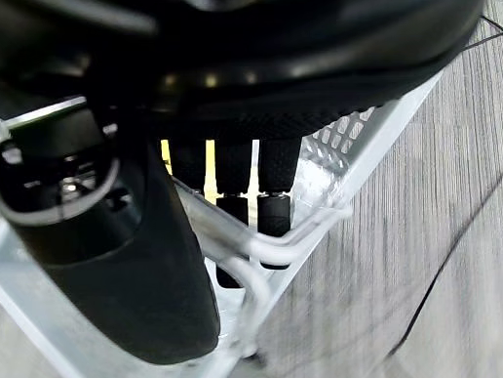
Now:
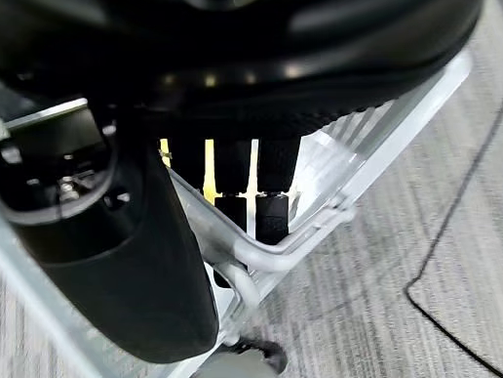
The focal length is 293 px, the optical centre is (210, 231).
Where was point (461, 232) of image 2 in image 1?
[423, 274]
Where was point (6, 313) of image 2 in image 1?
out of view
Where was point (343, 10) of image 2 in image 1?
on the gripper
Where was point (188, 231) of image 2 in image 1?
on the gripper
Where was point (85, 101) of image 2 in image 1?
on the gripper
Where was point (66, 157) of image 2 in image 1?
on the gripper
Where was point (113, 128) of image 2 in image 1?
on the gripper
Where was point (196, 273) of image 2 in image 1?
on the gripper
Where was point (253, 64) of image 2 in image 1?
on the gripper
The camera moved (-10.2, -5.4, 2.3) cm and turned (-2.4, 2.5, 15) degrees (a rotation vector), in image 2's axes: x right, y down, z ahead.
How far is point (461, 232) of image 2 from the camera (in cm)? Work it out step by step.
Match in image 1: (423, 274)
Lens distortion: small
With the camera's turn undone = (423, 274) rotated by (2.4, -2.5, -15) degrees = (406, 208)
Shift in x = 406 − 461 = -55 px
Pixels from centre = 406 − 210 = 196 px
Depth = (focal length × move right − pixels from centre × move ahead) / shift = (293 × (-10.2) − 196 × 2.3) / (-55) = (-2988.6 − 450.8) / (-55) = -3439.4 / (-55) = 62.5 cm
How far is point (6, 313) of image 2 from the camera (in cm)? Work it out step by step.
Match in image 1: out of view, so can't triangulate
Estimated depth ≈ 67.2 cm
